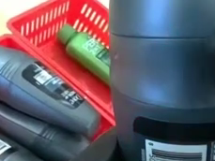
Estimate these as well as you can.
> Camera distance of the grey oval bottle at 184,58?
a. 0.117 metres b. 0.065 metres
b
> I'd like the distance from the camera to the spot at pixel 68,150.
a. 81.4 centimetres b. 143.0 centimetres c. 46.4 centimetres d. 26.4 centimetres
d
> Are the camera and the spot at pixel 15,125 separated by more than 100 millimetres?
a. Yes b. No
a
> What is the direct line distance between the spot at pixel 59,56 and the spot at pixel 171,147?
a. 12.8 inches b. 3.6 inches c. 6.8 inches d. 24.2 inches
a
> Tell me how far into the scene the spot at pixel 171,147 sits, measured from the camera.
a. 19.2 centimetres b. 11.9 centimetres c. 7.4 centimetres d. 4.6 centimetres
c
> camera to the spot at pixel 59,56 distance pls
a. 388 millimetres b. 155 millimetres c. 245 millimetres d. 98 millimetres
a
